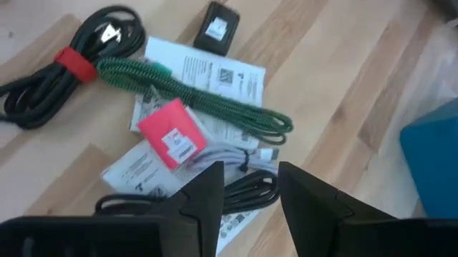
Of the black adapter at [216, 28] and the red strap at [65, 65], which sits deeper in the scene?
The black adapter.
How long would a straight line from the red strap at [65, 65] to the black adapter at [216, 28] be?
12.2 cm.
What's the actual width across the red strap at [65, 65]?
1.5 cm.
